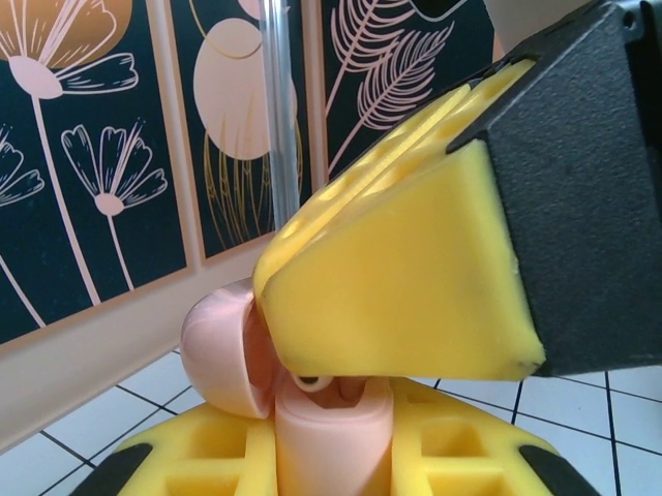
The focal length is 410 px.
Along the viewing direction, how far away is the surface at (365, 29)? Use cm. 72 cm
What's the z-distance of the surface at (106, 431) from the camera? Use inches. 19 in
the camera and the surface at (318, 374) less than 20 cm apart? Yep
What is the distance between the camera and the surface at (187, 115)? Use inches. 26 in
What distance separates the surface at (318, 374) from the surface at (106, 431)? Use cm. 55 cm
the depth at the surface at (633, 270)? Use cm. 6 cm
